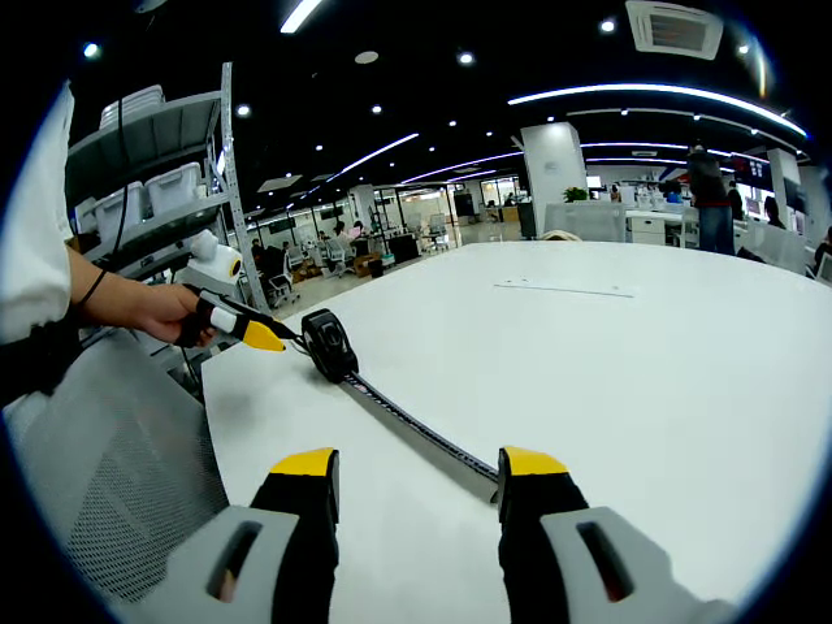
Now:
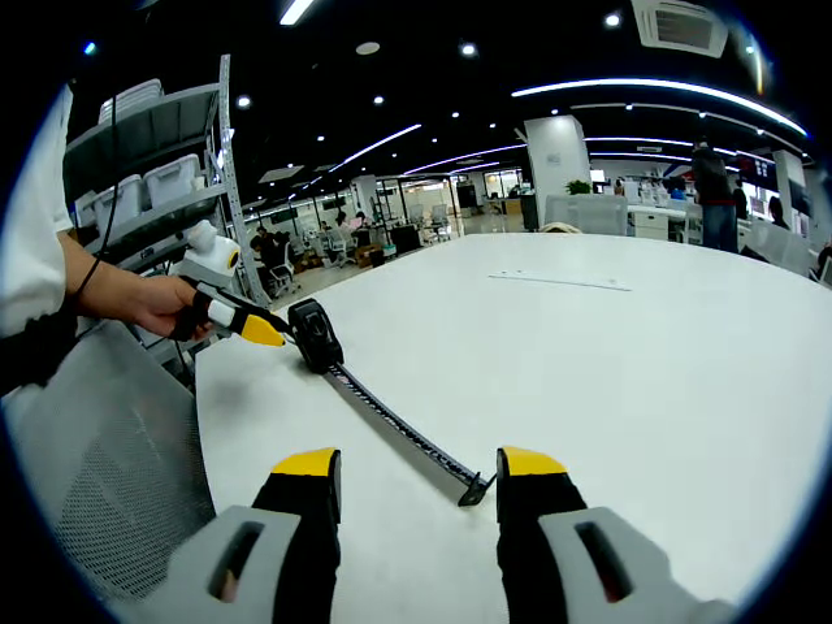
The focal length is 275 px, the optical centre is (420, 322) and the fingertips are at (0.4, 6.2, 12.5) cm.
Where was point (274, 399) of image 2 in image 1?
[288, 408]
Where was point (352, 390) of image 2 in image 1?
[372, 399]
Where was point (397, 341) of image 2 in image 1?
[411, 350]
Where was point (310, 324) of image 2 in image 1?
[325, 334]
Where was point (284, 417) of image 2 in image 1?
[299, 426]
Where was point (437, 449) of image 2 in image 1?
[466, 454]
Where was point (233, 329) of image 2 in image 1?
[235, 335]
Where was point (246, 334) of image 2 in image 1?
[247, 340]
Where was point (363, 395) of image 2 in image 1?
[383, 404]
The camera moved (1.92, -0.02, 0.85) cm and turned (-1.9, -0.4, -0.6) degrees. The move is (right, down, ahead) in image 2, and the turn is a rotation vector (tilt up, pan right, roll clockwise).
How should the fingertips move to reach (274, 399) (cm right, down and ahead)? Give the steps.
Same point in image 1: (288, 408)
Lens distortion: too large to triangulate
Depth ~ 29.0 cm
Right of the camera ~ -17.5 cm
Down from the camera ~ 9.4 cm
From the fingertips = (right, down, depth) - fingertips = (-17.5, 9.4, 29.0) - (0.4, 6.2, 12.5) = (-17.9, 3.2, 16.5) cm
Between the fingers? no
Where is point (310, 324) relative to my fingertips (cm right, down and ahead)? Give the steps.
Same point in image 1: (325, 334)
Lens distortion: too large to triangulate
Depth ~ 31.7 cm
Right of the camera ~ -13.4 cm
Down from the camera ~ 0.3 cm
From the fingertips = (right, down, depth) - fingertips = (-13.4, 0.3, 31.7) - (0.4, 6.2, 12.5) = (-13.8, -5.9, 19.2) cm
Between the fingers? no
